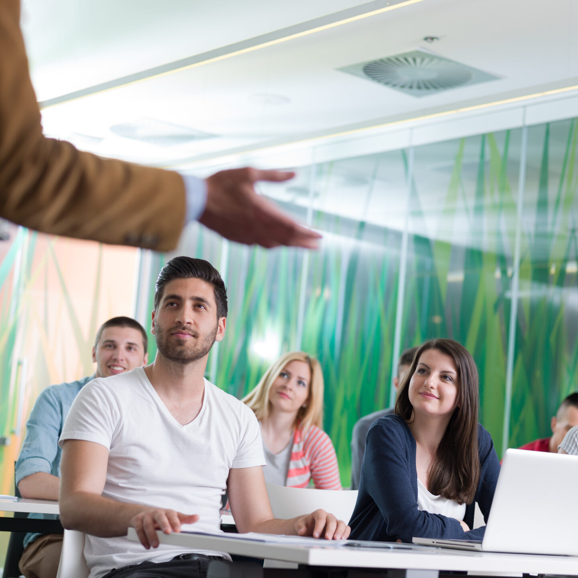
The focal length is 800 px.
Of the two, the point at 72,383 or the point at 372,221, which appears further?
the point at 372,221

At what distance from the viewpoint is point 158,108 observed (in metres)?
6.39

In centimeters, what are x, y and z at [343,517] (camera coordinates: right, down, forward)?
(20, 83, 293)

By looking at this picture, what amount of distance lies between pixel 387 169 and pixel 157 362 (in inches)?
179

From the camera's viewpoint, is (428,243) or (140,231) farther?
(428,243)

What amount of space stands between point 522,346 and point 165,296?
3671 millimetres

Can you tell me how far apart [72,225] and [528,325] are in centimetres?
502

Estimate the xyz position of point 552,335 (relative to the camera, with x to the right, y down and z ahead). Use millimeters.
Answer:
(1774, 312, 5418)

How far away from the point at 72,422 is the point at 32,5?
3.55m

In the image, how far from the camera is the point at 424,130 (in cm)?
632

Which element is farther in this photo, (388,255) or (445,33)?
(388,255)

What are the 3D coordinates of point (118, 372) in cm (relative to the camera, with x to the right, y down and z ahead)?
(-81, 39, 381)

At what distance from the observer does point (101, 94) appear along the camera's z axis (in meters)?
5.97

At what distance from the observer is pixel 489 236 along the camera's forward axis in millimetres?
5836

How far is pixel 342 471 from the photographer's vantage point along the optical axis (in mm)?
6598

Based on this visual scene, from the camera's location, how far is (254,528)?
2291mm

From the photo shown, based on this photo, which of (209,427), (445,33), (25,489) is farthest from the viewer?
(445,33)

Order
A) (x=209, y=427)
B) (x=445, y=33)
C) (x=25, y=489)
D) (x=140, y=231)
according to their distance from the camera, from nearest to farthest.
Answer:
(x=140, y=231) → (x=209, y=427) → (x=25, y=489) → (x=445, y=33)

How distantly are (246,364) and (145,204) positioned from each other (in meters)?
6.58

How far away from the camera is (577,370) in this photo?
529cm

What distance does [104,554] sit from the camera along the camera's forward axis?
7.04 feet

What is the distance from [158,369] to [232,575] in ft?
2.60

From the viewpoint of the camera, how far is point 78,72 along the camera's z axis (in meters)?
5.92
